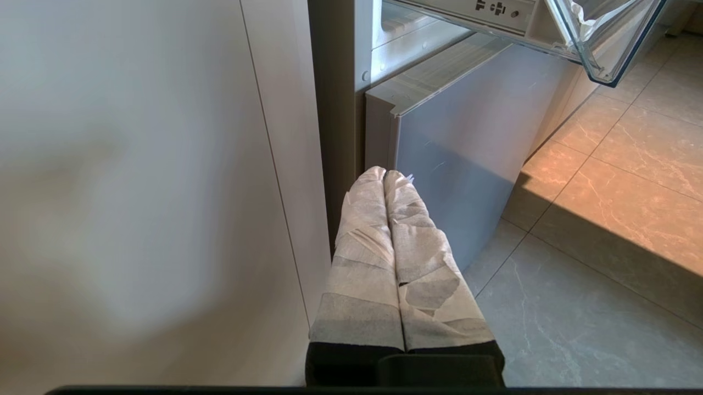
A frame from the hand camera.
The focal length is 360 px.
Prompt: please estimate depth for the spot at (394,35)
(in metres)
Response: 0.402 metres.

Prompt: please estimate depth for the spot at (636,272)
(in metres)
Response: 1.104 metres.

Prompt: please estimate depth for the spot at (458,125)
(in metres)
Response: 0.480 metres.

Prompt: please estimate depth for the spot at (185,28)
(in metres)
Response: 0.254 metres.

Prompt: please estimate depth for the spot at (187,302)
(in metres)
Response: 0.402 metres.

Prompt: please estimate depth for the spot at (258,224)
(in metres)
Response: 0.420 metres.

